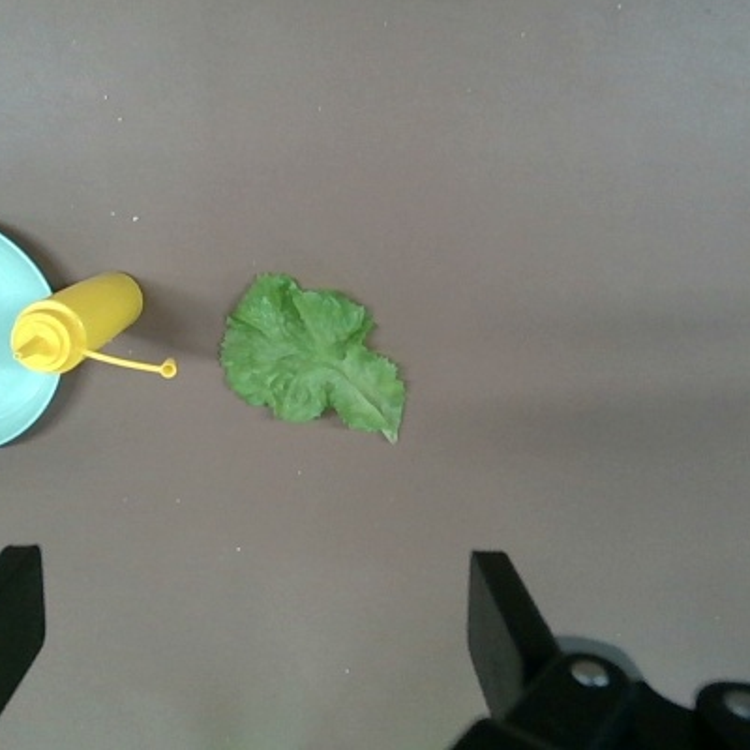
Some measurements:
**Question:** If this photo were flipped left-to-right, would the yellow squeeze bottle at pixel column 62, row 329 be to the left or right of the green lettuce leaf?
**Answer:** Right.

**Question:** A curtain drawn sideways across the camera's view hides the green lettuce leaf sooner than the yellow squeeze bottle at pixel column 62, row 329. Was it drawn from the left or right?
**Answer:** Right.

